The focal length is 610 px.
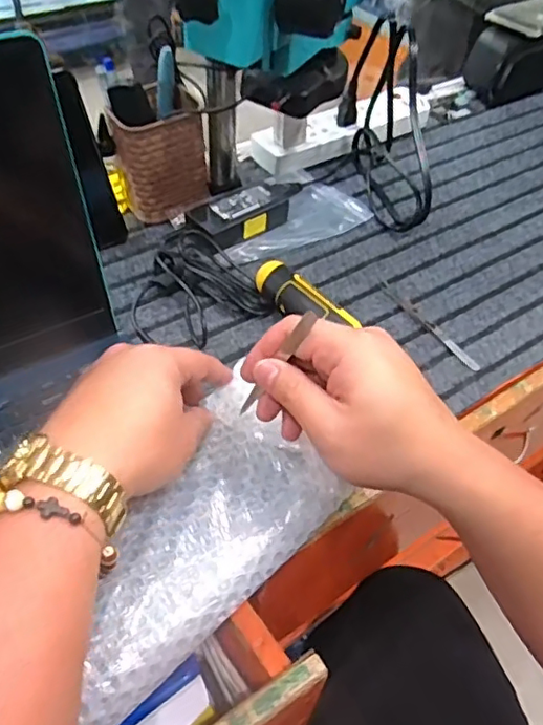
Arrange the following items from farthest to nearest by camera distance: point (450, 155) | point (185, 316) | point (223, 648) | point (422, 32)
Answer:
point (422, 32) → point (450, 155) → point (185, 316) → point (223, 648)

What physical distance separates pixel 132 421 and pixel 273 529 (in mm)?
119

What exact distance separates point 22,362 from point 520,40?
2.652ft

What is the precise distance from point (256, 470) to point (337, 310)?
0.195m

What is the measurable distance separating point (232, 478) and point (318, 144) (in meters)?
0.498

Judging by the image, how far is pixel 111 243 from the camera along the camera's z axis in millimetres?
654

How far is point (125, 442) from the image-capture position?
335mm

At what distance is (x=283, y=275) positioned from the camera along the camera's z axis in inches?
22.67

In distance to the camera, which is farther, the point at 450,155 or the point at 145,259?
the point at 450,155

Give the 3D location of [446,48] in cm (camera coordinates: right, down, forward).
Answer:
(43.2, -76.3, 158.4)

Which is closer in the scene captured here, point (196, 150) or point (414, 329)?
point (414, 329)

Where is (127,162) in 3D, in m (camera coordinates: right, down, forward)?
(-0.146, -0.200, 0.648)

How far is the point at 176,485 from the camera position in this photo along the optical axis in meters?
0.410

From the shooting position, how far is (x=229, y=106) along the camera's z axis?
2.181 ft

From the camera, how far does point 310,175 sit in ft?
2.537

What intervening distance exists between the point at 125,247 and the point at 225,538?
37.6 cm

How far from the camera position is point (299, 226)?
2.266ft

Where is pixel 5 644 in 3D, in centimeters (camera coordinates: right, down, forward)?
(-11.3, 12.1, 25.2)

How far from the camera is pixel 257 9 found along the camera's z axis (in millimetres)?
480

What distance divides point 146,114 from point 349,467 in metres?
0.461

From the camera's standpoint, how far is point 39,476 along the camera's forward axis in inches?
12.07

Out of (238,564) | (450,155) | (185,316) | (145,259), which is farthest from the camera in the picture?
(450,155)

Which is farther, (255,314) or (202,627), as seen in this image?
(255,314)
